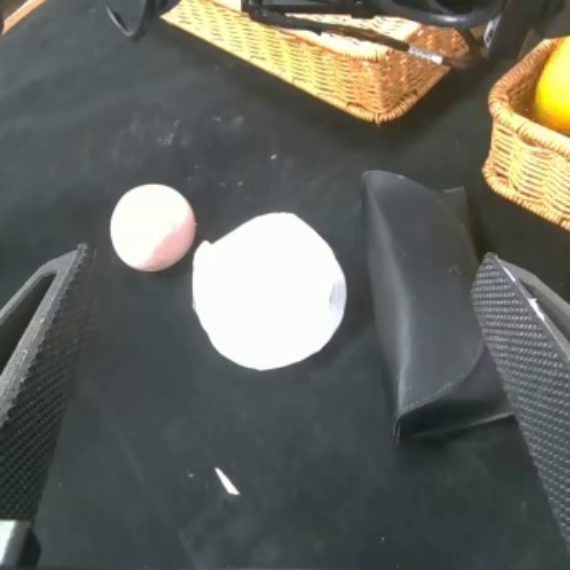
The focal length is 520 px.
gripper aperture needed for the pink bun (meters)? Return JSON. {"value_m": 0.065}
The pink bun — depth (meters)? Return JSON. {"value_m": 0.397}
